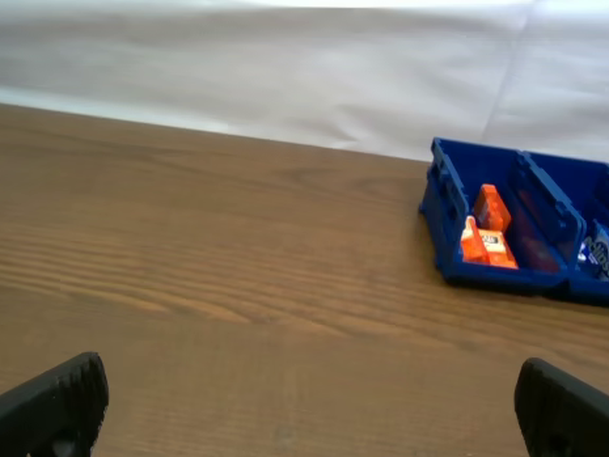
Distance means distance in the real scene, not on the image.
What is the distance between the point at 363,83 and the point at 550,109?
24.9 cm

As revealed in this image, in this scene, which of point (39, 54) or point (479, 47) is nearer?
point (479, 47)

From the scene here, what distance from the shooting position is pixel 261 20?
1.726 ft

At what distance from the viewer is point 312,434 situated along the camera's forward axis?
256mm

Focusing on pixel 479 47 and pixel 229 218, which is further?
pixel 479 47

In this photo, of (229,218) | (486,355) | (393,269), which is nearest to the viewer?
(486,355)

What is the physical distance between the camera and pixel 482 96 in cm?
55.1

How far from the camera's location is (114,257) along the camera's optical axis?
36.7 centimetres

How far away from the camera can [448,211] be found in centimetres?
39.2

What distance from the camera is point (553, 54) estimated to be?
0.520 meters

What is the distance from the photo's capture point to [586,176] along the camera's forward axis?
474 millimetres

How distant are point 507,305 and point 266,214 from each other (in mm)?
247

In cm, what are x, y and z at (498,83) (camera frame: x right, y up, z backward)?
(24.8, 18.6, -54.1)

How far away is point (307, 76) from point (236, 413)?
1.427 feet

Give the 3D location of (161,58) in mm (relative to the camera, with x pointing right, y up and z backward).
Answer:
(-190, 227, -562)

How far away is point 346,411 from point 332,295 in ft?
0.351

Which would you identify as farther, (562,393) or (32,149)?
(32,149)

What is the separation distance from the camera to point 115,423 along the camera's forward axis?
0.247 m

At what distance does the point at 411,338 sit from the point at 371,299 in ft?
0.157

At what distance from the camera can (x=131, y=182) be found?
47.4cm

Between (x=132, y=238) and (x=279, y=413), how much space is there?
0.218 m

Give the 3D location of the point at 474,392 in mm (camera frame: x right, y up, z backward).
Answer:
(118, -113, -293)

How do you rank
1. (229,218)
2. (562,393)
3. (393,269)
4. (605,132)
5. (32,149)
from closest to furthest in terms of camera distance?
1. (562,393)
2. (393,269)
3. (229,218)
4. (32,149)
5. (605,132)
